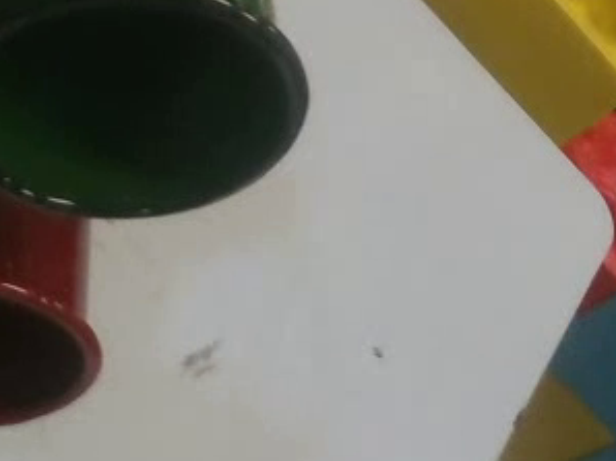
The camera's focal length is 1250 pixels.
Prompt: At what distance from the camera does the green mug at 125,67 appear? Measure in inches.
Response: Its depth is about 14 inches.

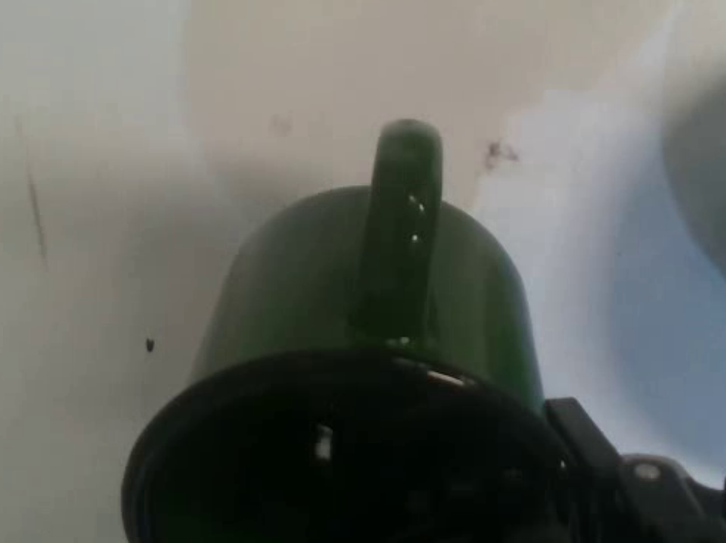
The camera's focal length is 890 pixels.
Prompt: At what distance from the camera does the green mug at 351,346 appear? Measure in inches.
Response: Its depth is about 5 inches.

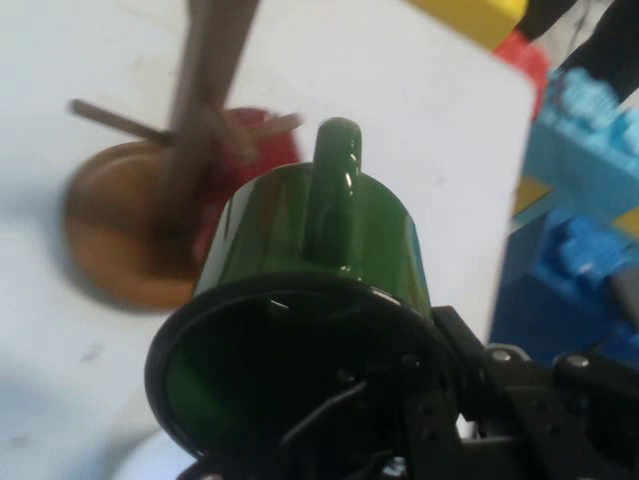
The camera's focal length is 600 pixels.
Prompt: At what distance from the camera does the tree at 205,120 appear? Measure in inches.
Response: Its depth is about 13 inches.

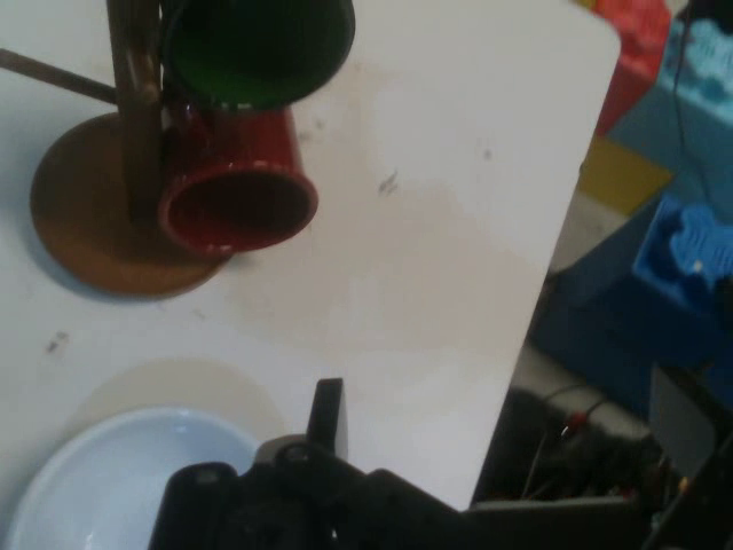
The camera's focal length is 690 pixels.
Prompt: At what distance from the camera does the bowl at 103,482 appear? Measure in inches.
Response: Its depth is about 16 inches.

